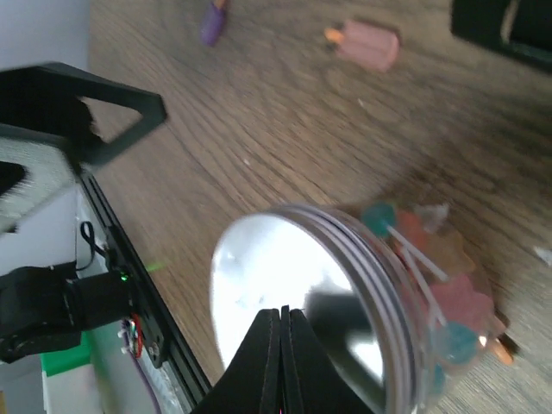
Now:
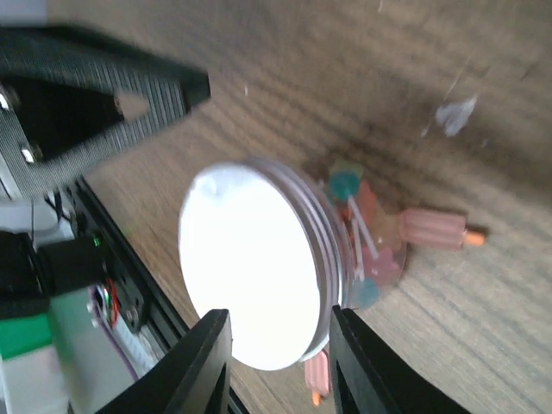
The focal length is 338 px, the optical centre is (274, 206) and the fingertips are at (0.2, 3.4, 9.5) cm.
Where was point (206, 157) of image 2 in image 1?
[214, 216]
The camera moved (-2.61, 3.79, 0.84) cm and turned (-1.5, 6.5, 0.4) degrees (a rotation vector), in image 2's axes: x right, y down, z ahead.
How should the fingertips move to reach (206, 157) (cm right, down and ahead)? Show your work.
Match in image 1: (214, 216)
Lens distortion: small
Corrected for the turn = (214, 216) rotated by (1.5, -6.5, -0.4) degrees = (174, 208)
Parallax in y = 208 - 157 = 51 px
Pixels from centre = 208 - 206 = 2 px
Depth = (focal length · move down - pixels from centre · move ahead) / parallax = (338 · 3.79 - 2 · 0.84) / 51 = (1281.02 - 1.68) / 51 = 1279.34 / 51 = 25.1 cm
Right of the camera = (x - centre x) · depth / focal length = (206 - 274) · 25.1 / 338 = -5.0 cm
Down from the camera = (y - centre y) · depth / focal length = (157 - 206) · 25.1 / 338 = -3.6 cm
From the fingertips = (right, down, depth) - fingertips = (-5.0, -3.6, 25.1) - (0.2, 3.4, 9.5) = (-5.2, -7.0, 15.6) cm
Is that point where the fingertips would close? no
